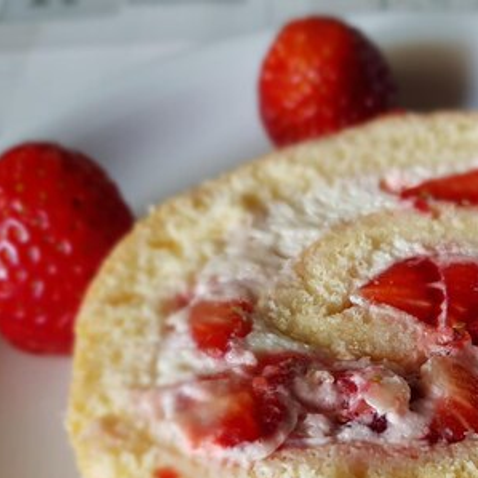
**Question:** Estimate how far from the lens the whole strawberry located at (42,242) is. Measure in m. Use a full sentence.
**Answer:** In this image, the depth of the whole strawberry located at (42,242) is roughly 0.254 m.

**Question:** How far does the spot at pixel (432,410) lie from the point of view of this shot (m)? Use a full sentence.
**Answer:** By my estimate, the spot at pixel (432,410) is 0.226 m from the camera.

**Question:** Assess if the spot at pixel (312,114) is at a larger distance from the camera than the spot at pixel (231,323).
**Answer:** Yep

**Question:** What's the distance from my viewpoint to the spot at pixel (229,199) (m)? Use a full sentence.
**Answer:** Along the camera's viewing axis, the spot at pixel (229,199) is 0.253 m out.

